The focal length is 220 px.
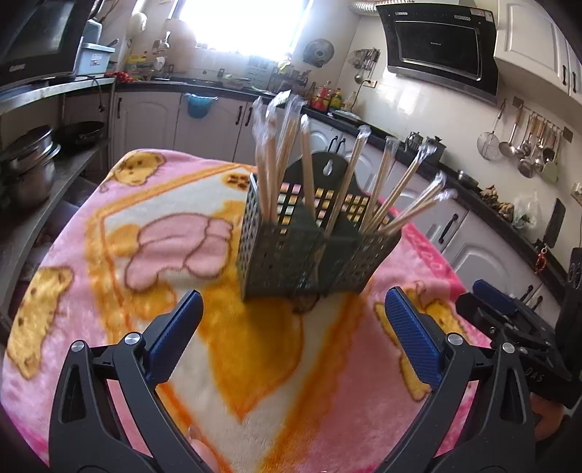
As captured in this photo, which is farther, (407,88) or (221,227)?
(407,88)

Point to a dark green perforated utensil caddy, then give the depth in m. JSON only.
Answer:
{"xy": [313, 251], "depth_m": 0.226}

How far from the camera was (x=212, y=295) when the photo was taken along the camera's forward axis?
0.23 m

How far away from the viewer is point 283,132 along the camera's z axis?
0.22 meters

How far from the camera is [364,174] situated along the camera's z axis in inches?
40.26

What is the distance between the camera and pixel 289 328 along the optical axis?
23.0cm

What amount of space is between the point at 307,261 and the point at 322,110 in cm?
172.9

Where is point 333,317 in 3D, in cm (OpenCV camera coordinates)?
(5.2, 10.5, 25.9)

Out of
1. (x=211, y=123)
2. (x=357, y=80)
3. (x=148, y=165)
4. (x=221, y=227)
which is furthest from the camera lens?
(x=357, y=80)

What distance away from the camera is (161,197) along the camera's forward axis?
0.35m

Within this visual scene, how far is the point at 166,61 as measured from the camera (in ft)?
3.69

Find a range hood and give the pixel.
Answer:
(440, 44)

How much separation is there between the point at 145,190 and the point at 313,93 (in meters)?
1.83

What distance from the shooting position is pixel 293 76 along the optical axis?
159.5cm

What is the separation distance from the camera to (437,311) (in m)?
0.32

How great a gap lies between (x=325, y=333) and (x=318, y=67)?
2.17 m

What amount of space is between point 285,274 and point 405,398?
8.15 inches

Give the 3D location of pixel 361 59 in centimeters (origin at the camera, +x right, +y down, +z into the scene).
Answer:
(64.4, -157.9, 152.4)

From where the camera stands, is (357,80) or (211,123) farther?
(357,80)

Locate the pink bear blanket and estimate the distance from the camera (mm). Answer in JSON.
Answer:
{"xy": [109, 233], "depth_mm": 244}
